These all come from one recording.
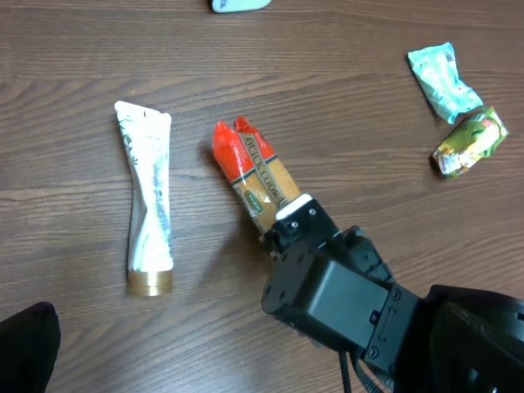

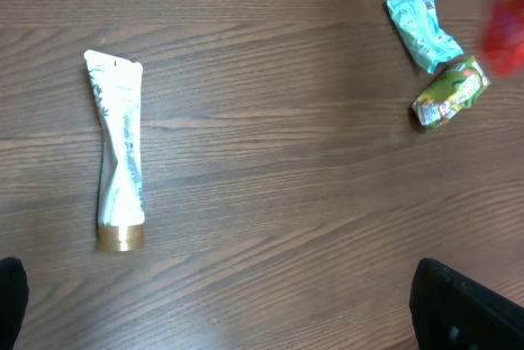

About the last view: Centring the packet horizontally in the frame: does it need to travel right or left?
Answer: left
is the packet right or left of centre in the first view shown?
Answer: right
